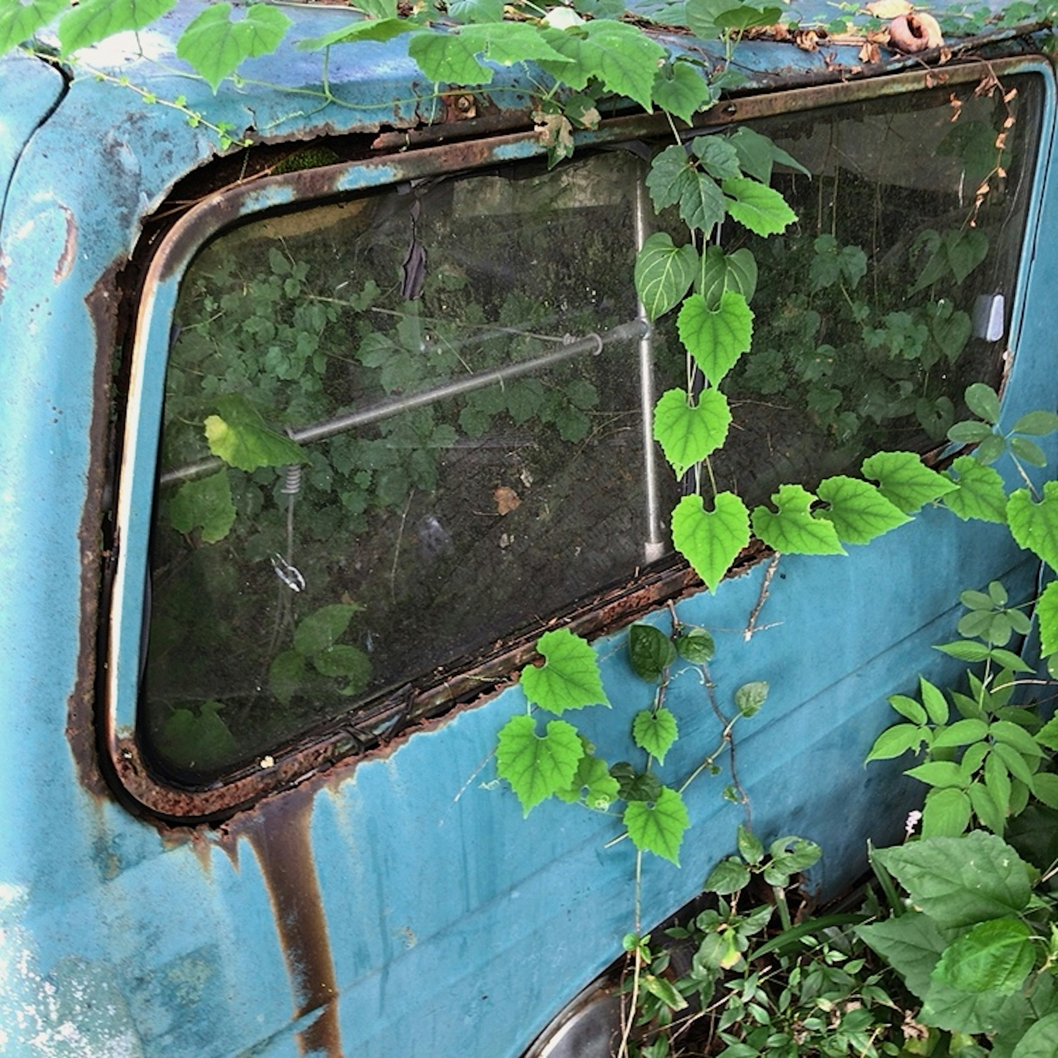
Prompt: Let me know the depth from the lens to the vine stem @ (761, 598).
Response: The distance from the camera to the vine stem @ (761, 598) is 166 centimetres.

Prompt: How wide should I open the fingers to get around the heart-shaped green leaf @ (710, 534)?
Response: For the heart-shaped green leaf @ (710, 534), the width is 8 centimetres.

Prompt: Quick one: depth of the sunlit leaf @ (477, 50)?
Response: In camera coordinates, the sunlit leaf @ (477, 50) has a depth of 131 centimetres.

